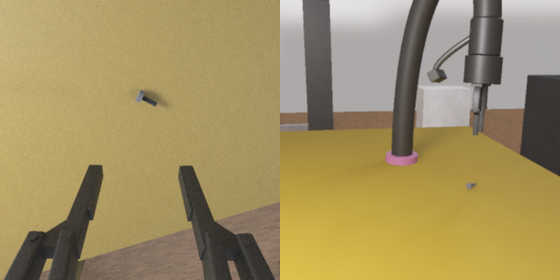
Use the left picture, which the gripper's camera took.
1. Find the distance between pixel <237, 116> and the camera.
I'd say 0.248 metres.
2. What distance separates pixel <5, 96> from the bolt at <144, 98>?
They're about 0.182 metres apart.
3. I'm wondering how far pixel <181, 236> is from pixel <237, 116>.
Just about 1.337 metres.
